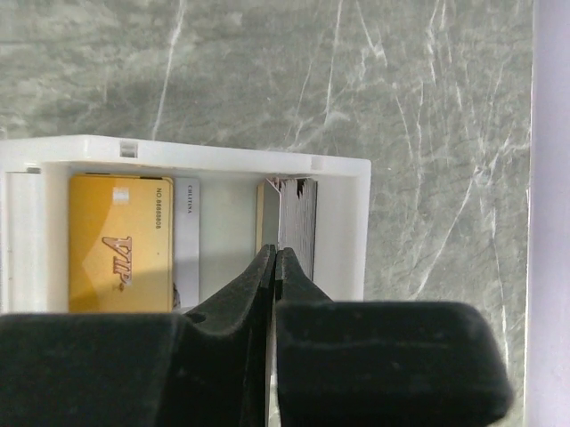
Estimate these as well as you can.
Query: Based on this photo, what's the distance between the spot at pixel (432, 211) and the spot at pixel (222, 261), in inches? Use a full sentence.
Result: The distance of the spot at pixel (432, 211) from the spot at pixel (222, 261) is about 7.9 inches.
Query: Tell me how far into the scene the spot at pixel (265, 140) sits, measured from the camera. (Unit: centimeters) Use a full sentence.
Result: Looking through the camera, the spot at pixel (265, 140) is about 25.2 centimeters away.
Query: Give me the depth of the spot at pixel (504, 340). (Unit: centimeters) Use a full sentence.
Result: Relative to the camera, the spot at pixel (504, 340) sits at a depth of 38.6 centimeters.
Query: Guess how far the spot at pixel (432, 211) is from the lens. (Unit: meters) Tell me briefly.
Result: The spot at pixel (432, 211) sits 0.325 meters from the camera.
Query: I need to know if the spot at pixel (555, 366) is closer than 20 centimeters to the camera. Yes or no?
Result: No
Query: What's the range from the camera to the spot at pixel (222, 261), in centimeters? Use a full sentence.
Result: The camera is separated from the spot at pixel (222, 261) by 24.5 centimeters.
